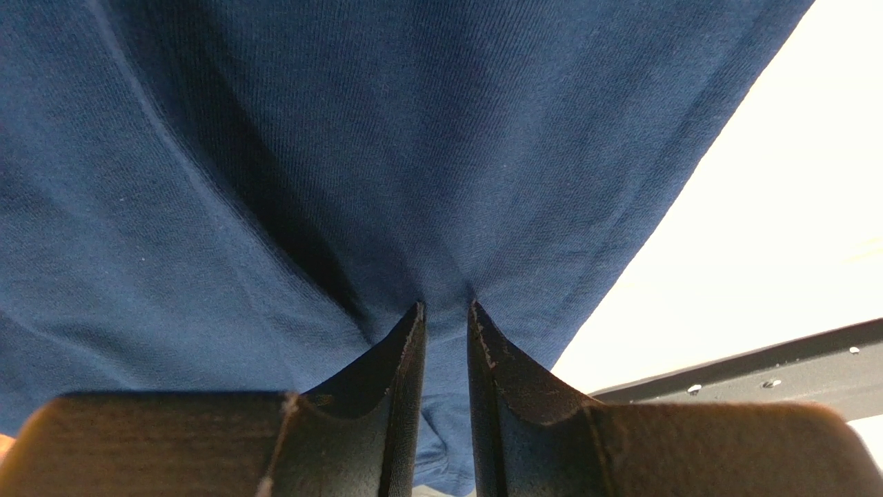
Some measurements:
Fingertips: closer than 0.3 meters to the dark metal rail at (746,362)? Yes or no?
Yes
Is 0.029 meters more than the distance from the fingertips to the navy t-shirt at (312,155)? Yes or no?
No
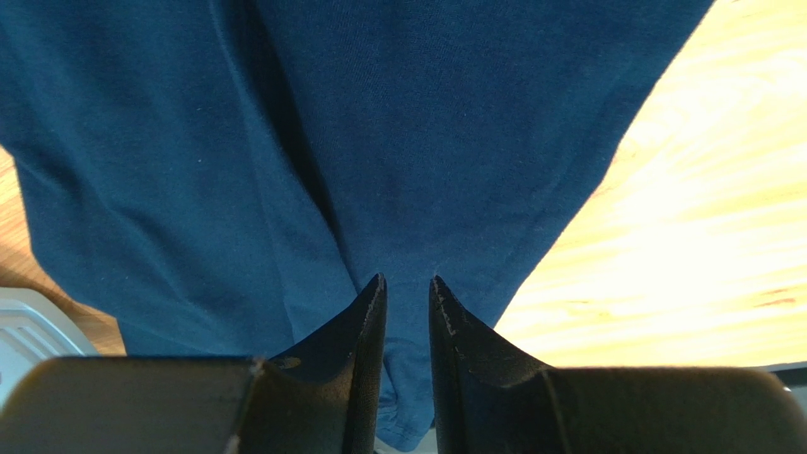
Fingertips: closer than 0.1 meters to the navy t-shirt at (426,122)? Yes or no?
Yes
